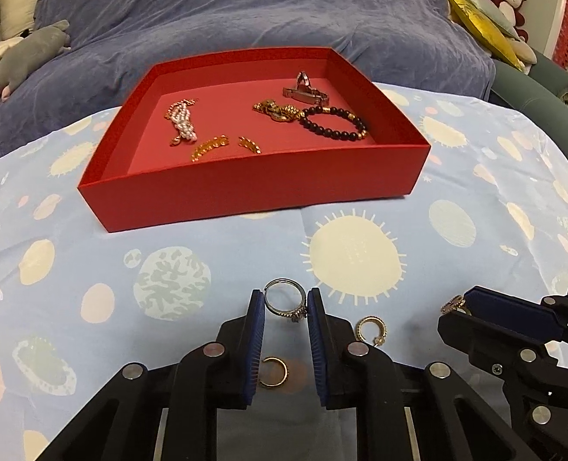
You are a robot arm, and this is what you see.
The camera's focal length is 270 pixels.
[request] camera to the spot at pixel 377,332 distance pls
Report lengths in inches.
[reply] Depth: 5.4 in.
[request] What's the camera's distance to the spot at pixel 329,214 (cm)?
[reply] About 18.7 cm.
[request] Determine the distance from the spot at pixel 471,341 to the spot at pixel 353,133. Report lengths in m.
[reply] Around 0.203 m.
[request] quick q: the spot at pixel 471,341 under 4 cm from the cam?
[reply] No.
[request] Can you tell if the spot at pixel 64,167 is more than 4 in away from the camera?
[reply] Yes.
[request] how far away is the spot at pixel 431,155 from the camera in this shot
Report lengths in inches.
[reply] Roughly 9.6 in from the viewpoint.
